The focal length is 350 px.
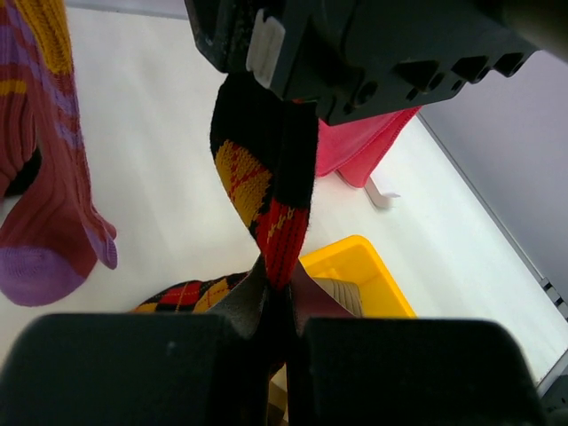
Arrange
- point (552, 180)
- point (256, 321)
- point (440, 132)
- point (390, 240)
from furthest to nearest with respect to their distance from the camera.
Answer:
point (440, 132)
point (552, 180)
point (390, 240)
point (256, 321)

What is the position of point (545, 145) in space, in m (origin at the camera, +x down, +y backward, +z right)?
(-0.126, -0.626, 0.473)

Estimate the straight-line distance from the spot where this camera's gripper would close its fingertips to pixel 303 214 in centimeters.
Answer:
5.4

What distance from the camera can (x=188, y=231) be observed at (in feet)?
1.20

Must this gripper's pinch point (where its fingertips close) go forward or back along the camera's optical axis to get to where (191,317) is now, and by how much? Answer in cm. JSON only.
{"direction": "back", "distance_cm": 11.5}

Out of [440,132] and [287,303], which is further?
[440,132]

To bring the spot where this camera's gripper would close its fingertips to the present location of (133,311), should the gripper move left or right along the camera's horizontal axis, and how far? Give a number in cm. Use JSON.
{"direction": "left", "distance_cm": 12.8}

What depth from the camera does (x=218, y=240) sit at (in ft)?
1.23

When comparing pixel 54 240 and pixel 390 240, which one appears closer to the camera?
pixel 54 240

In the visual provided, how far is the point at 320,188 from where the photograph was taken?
1.577ft

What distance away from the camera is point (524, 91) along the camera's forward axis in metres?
0.63

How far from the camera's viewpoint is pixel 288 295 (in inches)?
3.72

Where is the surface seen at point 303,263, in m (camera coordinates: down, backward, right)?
(0.046, -0.331, 0.017)

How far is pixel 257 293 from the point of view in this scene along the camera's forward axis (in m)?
0.10

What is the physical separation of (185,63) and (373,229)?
356mm

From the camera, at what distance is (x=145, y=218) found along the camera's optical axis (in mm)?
352

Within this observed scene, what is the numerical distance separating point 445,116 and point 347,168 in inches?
15.98

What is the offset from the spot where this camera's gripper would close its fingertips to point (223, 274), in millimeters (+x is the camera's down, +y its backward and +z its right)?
(43, -208, -60)

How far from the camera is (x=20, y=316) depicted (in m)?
0.27

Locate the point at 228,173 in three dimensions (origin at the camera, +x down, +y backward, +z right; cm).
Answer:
(-1.5, -12.5, -2.0)

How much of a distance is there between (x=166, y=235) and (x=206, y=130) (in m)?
0.16

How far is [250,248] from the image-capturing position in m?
0.39

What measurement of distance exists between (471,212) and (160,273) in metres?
0.53

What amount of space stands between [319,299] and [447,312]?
0.44 metres

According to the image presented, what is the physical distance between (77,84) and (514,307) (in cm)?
67.1

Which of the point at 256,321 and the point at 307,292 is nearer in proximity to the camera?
the point at 256,321

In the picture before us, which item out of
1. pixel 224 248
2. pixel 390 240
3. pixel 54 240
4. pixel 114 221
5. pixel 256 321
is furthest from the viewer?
pixel 390 240
